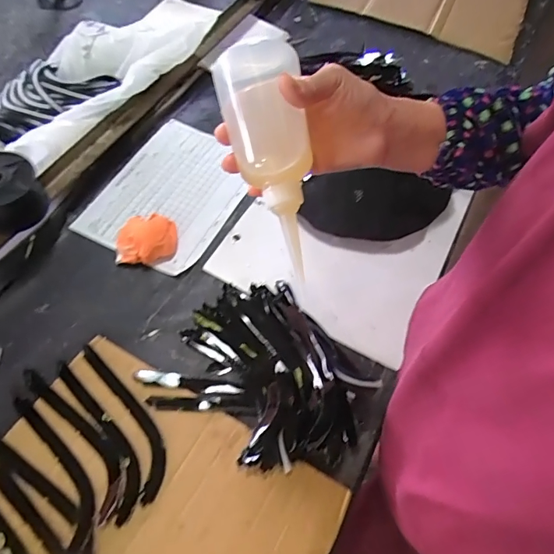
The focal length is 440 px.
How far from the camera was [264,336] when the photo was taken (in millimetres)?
594

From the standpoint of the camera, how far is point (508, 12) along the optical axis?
41.73 inches

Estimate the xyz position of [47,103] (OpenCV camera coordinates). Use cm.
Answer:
(-41.9, -31.8, 80.1)

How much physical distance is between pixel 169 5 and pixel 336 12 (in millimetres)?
408

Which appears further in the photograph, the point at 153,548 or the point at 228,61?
the point at 153,548

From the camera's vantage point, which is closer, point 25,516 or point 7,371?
point 25,516

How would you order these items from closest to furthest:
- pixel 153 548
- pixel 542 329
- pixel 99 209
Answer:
pixel 542 329, pixel 153 548, pixel 99 209

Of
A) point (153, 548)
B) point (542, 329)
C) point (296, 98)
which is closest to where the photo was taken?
point (542, 329)

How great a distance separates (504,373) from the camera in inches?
12.53

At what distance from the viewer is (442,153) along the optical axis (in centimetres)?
36.4

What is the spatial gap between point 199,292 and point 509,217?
1.448 ft

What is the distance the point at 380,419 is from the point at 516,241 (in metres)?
0.34

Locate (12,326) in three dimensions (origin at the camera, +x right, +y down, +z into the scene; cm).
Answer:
(-36.8, 6.8, 60.9)

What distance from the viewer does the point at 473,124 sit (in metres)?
0.36

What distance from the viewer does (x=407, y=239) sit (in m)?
0.71

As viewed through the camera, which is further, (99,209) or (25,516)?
(99,209)

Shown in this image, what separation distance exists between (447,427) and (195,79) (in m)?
0.81

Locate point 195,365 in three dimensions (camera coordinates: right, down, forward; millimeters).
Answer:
(-110, 119, 594)

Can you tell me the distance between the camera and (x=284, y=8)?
102.0cm

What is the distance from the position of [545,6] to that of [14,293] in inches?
54.32

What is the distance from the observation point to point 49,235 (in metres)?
0.69

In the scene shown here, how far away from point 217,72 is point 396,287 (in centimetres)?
44.5

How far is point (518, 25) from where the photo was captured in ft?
3.41
